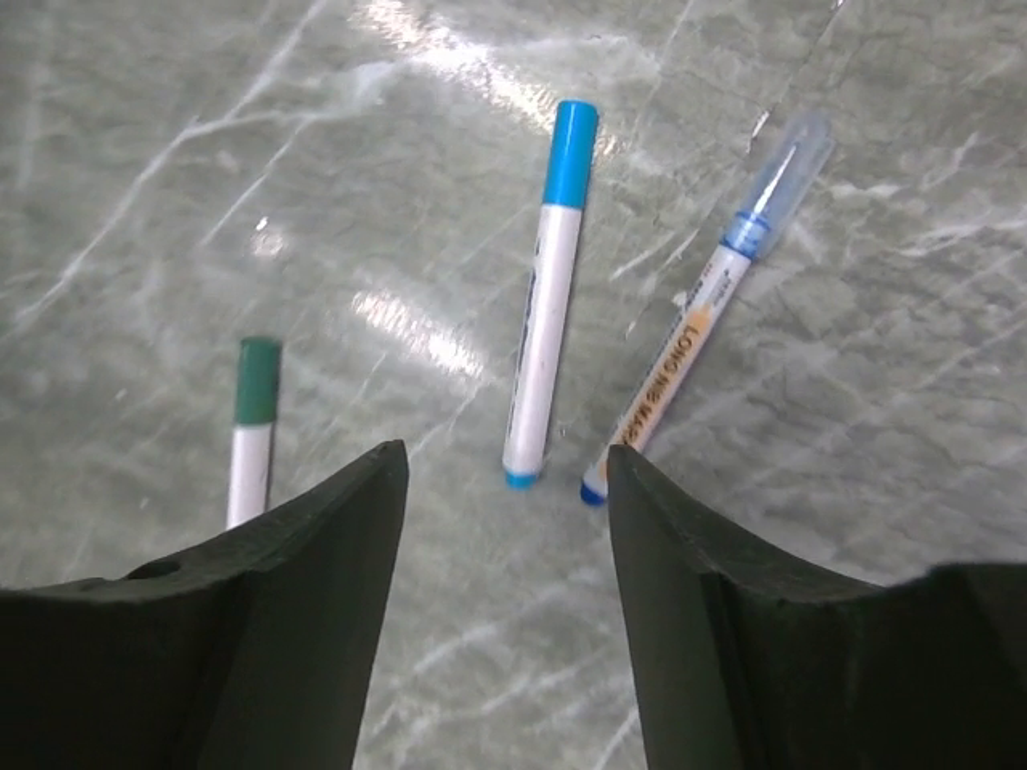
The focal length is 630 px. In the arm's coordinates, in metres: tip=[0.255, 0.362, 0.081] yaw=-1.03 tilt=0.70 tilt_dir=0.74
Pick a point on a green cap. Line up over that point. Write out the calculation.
Green cap: at (262, 352)
Where the gripper would land: (541, 405)
Gap right in the picture ≈ -0.098 m
Gap up in the picture ≈ 0.016 m
Picture right, in the arm's axes = (cos(yaw), sin(yaw)) = (cos(-1.03), sin(-1.03)) = (0.515, -0.857)
Picture up, in the arm's axes = (-sin(yaw), cos(yaw)) = (0.857, 0.515)
Move = gap right × picture right + gap up × picture up = -0.098 × (0.515, -0.857) + 0.016 × (0.857, 0.515) = (-0.037, 0.092) m
New position = tip + move = (0.255, 0.362) + (-0.037, 0.092) = (0.218, 0.454) m
Distance to move = √((-0.037)² + 0.092²) = 0.099 m
Already lined up (within 0.02 m)? 0.099 ≥ 0.02, so no
